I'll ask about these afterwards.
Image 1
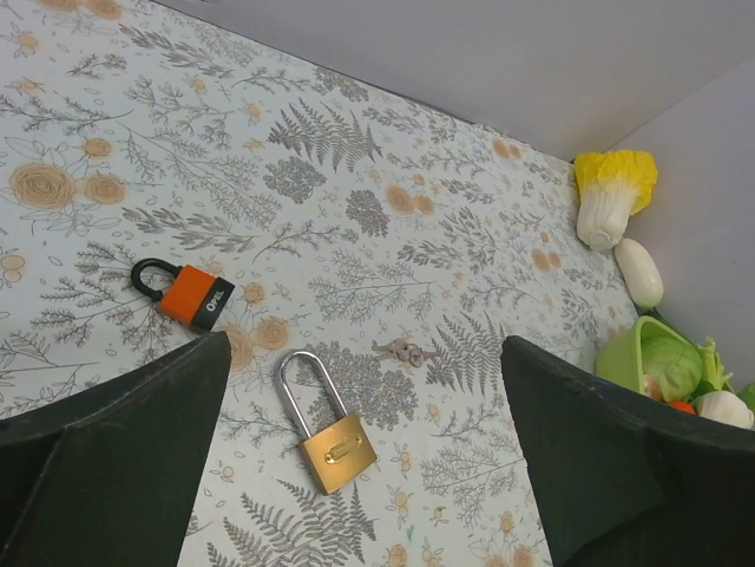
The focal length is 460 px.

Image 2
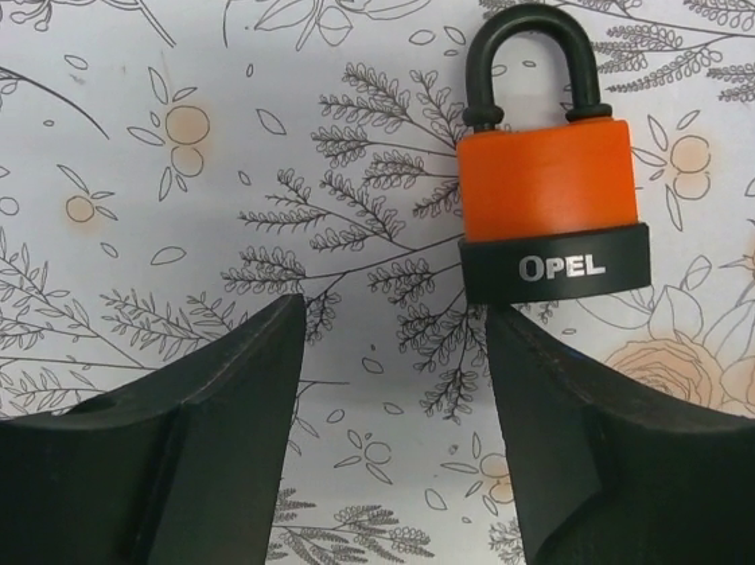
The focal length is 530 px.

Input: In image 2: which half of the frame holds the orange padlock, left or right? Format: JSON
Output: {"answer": "right"}
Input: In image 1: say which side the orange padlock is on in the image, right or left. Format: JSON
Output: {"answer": "left"}
